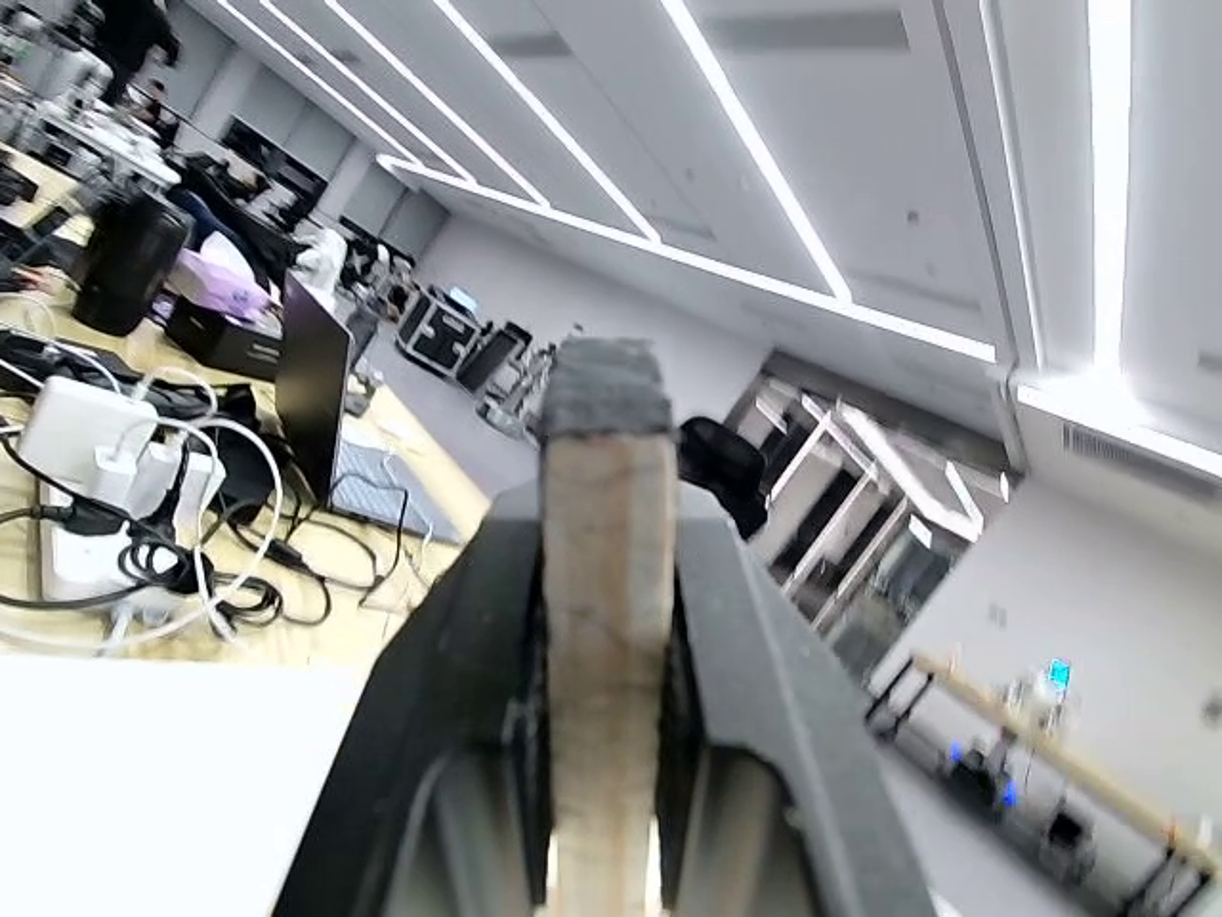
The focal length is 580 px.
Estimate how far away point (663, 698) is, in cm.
6.7
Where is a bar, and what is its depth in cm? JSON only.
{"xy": [602, 631], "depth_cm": 6.6}
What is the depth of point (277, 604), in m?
0.527
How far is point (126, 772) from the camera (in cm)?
32.4
